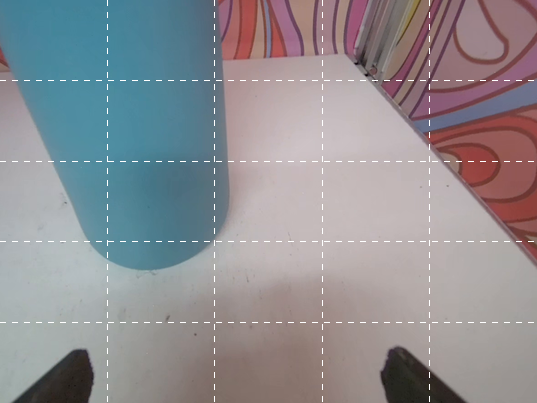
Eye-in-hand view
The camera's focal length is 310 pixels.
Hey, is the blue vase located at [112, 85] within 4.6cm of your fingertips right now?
no
